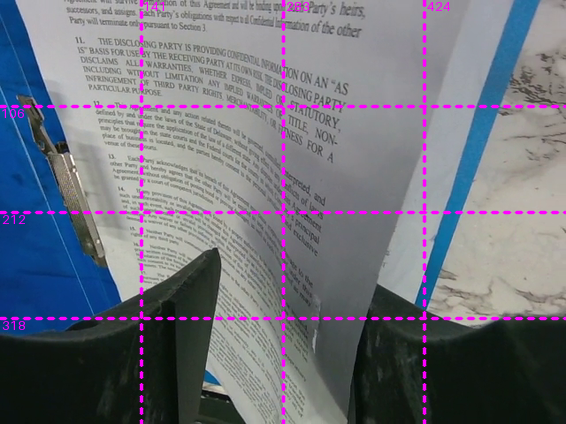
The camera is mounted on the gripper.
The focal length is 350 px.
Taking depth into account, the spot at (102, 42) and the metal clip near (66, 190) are 8.1 cm apart.
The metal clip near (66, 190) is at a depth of 19.1 cm.
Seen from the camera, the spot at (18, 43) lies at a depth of 17.4 cm.
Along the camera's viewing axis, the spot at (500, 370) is 3.4 cm out.
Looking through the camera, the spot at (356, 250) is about 9.5 cm away.
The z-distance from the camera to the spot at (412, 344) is 4.8 cm.
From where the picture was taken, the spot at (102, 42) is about 16.5 cm away.
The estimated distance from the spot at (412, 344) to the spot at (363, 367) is 3.6 cm.
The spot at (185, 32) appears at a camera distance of 15.6 cm.
